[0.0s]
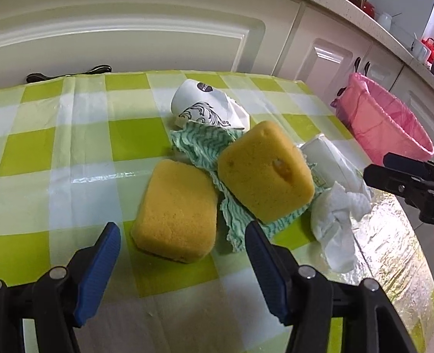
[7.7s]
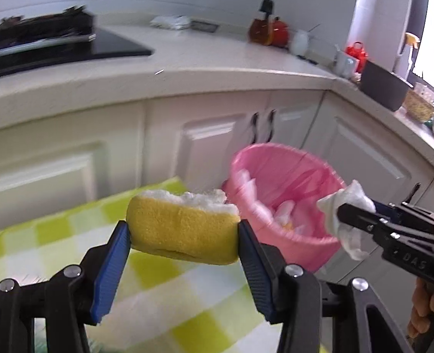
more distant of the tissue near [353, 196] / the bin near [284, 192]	the bin
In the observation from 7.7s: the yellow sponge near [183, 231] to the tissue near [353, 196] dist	181 millimetres
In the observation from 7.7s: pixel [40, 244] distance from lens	248 millimetres
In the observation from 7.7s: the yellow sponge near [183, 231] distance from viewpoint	117 millimetres
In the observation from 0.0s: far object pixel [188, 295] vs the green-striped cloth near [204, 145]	the green-striped cloth near [204, 145]
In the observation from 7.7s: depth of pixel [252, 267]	94 millimetres
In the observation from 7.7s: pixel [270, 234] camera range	297 millimetres
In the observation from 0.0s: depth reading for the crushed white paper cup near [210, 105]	199 millimetres
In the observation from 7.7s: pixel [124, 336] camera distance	204 millimetres
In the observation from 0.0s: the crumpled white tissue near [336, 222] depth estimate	181 millimetres
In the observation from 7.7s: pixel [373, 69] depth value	526 millimetres
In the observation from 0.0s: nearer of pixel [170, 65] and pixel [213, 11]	pixel [213, 11]
